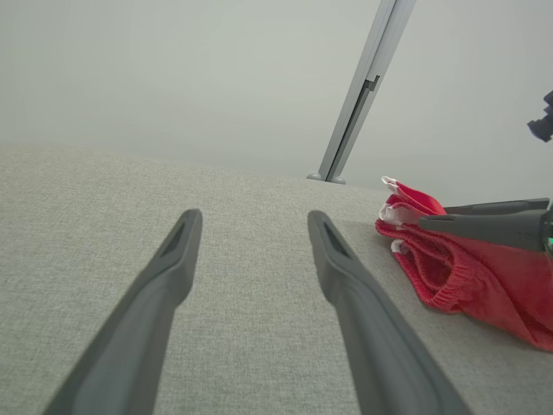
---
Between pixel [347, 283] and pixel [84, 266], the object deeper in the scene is pixel [84, 266].
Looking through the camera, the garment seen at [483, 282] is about 241 millimetres away.
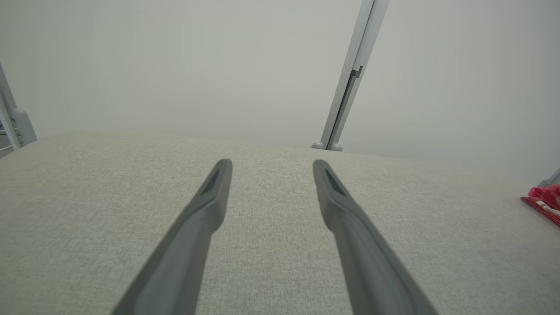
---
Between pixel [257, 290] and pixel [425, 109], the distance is 777 millimetres.
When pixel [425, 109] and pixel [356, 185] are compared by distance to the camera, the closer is pixel [356, 185].
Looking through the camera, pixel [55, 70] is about 581 millimetres away.
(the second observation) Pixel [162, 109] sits 659 millimetres from the camera.
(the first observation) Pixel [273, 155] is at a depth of 718 millimetres.
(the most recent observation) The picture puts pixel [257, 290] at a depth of 179 millimetres.
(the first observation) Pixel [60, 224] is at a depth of 240 millimetres.
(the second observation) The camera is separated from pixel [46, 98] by 620 millimetres.
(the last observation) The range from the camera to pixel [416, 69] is 639 millimetres.
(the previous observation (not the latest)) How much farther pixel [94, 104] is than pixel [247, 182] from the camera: 217 millimetres.
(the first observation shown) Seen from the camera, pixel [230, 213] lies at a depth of 309 millimetres.
